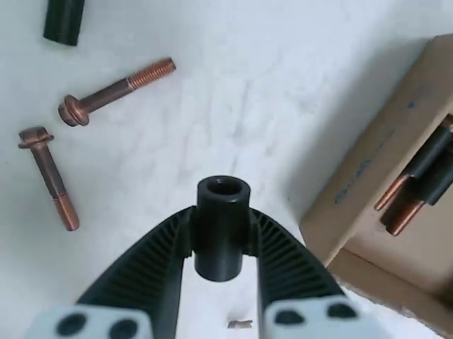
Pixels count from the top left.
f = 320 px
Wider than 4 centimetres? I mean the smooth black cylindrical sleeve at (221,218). No.
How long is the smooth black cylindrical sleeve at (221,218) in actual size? 4.2 centimetres.
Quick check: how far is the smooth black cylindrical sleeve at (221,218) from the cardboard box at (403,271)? 19.1 centimetres.
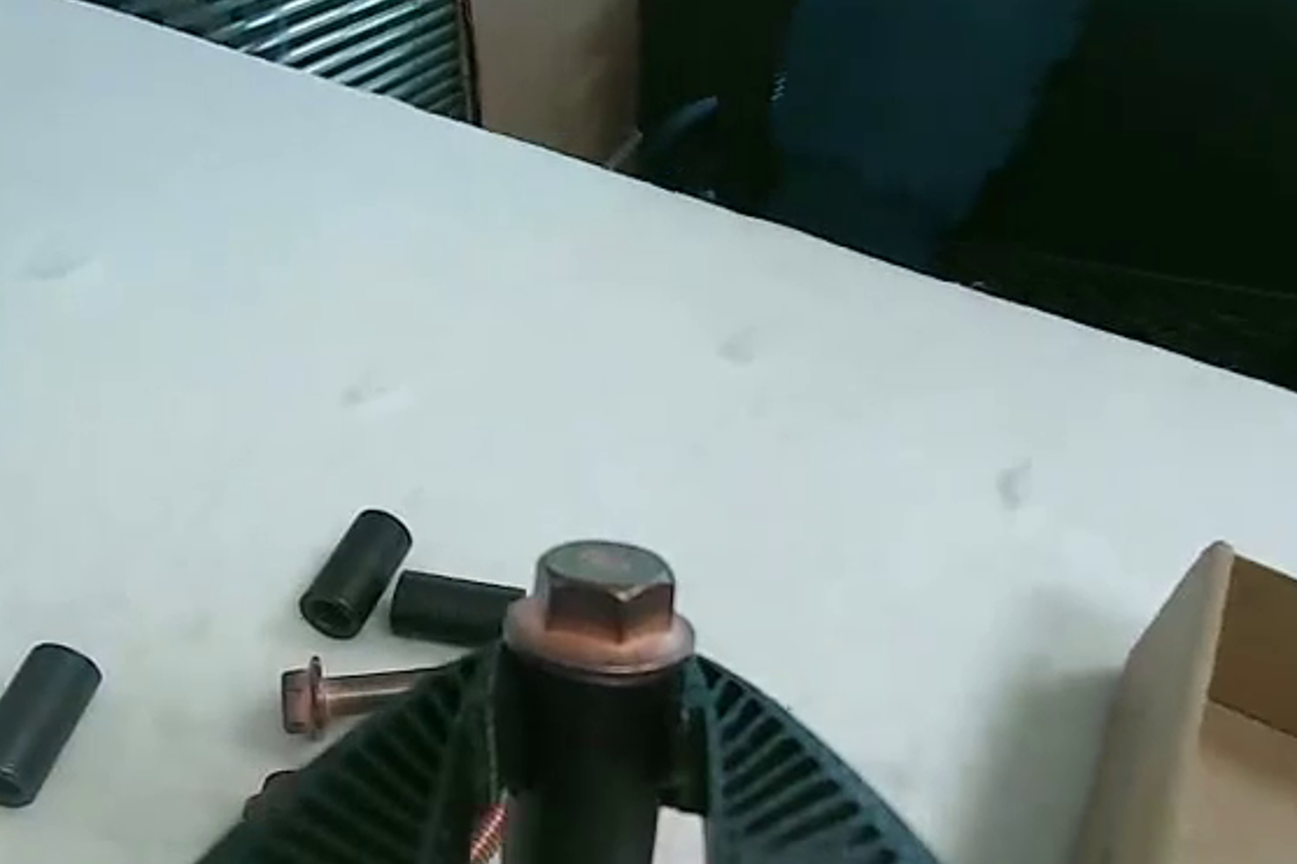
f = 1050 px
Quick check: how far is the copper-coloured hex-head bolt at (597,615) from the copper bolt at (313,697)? 15.8 centimetres.
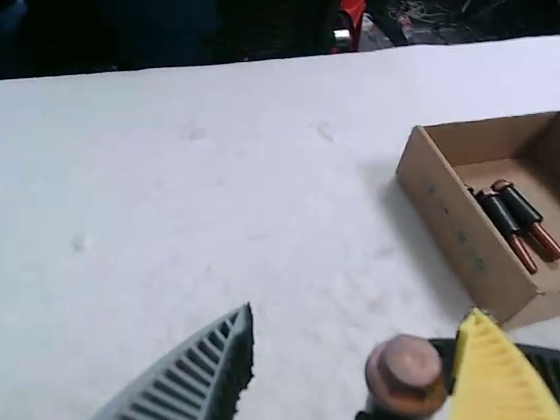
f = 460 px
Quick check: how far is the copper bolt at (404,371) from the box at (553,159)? 37.0 centimetres.
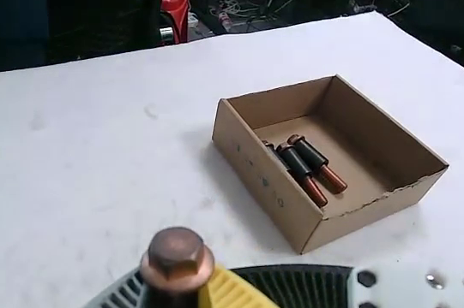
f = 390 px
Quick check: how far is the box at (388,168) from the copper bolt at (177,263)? 34.8 centimetres.
